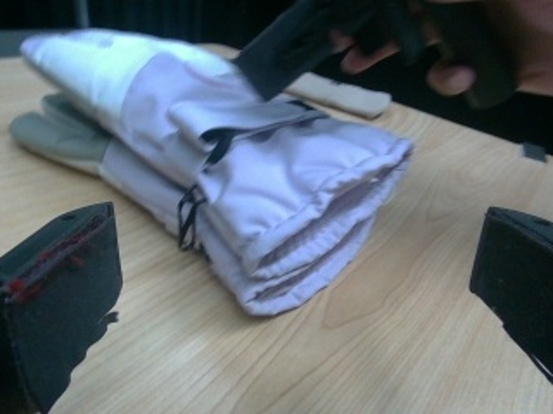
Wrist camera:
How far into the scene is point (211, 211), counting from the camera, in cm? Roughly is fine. approx. 16 centimetres
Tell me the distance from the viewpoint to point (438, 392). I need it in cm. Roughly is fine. approx. 15 centimetres
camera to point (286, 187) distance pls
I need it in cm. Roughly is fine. approx. 15 centimetres
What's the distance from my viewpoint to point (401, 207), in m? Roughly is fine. approx. 0.26 metres
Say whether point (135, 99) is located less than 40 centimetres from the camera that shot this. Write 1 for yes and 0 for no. 1
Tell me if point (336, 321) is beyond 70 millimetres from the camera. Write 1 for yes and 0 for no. 1
